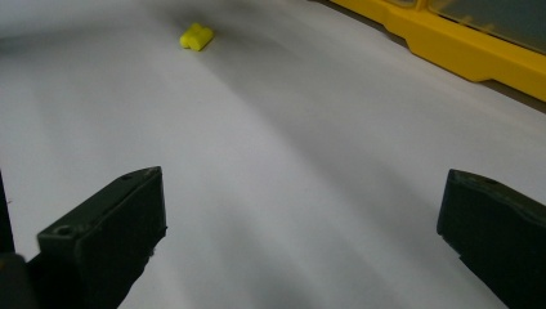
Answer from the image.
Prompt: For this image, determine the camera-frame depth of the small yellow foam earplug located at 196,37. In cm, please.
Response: About 24.2 centimetres.

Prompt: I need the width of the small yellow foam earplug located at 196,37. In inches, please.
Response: About 1.0 inches.

